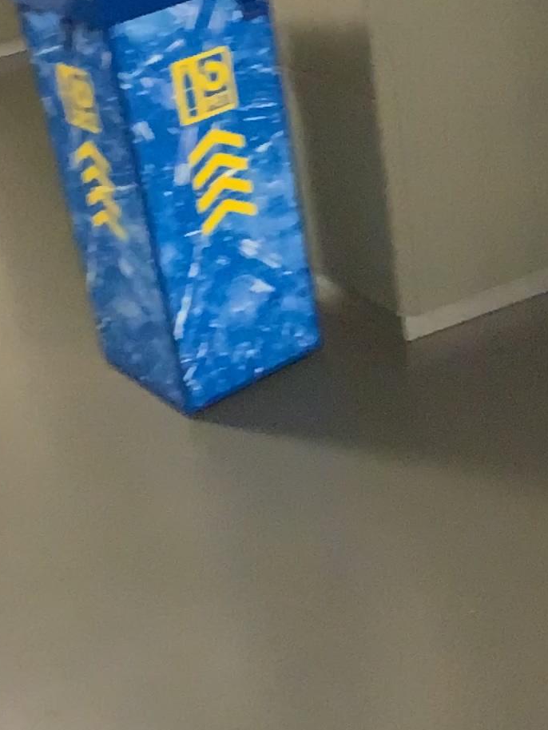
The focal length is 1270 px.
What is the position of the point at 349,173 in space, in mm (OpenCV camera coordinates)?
(162, -412, 2711)

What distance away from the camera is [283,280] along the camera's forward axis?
2714 mm

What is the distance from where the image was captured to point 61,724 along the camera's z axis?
200cm

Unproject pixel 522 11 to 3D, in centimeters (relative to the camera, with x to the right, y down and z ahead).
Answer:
(51, -73, 256)

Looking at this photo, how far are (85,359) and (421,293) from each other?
0.80 metres

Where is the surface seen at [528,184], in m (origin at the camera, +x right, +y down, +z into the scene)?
(0.56, -0.39, 2.77)

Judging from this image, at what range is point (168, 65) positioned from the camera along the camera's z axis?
2379mm

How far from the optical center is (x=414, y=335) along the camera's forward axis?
9.24ft

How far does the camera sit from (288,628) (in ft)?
6.92

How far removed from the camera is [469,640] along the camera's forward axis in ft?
6.64

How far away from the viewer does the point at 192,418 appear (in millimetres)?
2691

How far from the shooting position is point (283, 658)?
2.05 meters

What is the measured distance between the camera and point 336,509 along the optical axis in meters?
2.37

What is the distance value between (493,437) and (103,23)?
1083 millimetres
